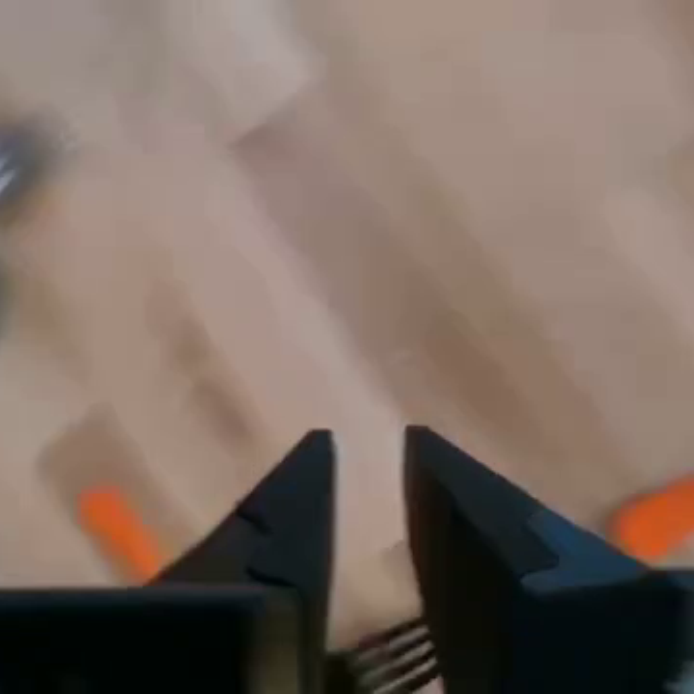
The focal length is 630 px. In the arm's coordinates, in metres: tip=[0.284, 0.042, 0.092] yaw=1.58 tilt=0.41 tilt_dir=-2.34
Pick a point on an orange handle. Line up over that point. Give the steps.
Orange handle: at (671, 511)
Where the gripper would land: (432, 382)
Error right in the image ≈ 0.072 m
Error up in the image ≈ -0.037 m
Image right, in the arm's axes = (cos(yaw), sin(yaw)) = (cos(1.58), sin(1.58)) = (-0.009, 1.000)
Image up, in the arm's axes = (-sin(yaw), cos(yaw)) = (-1.000, -0.009)
Move = error right · image right + error up · image up = 0.072 · (-0.009, 1.000) + (-0.037) · (-1.000, -0.009) = (0.036, 0.072) m
Goal = tip + move = (0.284, 0.042) + (0.036, 0.072) = (0.320, 0.114) m
Length of the move = √(0.036² + 0.072²) = 0.080 m
Lined up before the move (within 0.02 m)? 0.080 ≥ 0.02, so no
